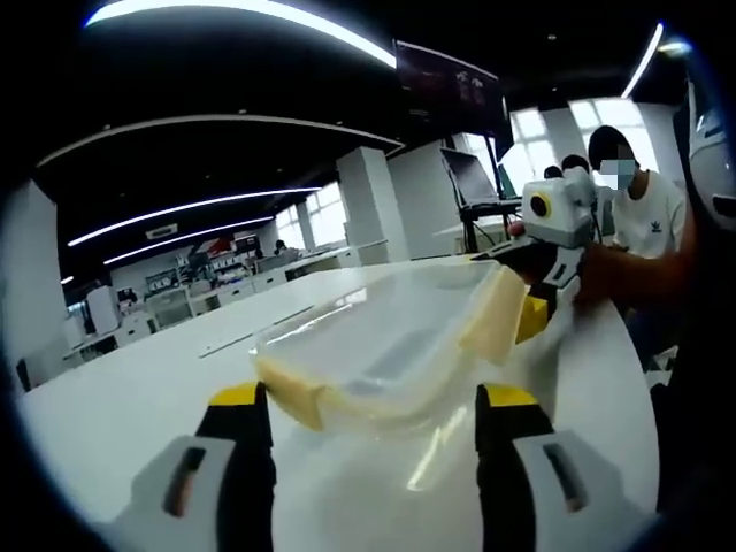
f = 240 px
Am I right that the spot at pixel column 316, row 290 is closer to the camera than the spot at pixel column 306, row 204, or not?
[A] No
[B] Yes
[B]
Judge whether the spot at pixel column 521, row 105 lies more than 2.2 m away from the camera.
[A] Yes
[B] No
[A]
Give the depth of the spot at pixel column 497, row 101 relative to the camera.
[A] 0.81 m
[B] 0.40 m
[A]
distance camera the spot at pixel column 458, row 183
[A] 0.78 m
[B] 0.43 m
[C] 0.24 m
[A]
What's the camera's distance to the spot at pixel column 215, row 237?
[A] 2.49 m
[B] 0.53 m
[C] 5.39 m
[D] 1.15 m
[C]
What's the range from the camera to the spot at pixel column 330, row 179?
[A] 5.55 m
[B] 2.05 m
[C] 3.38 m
[A]
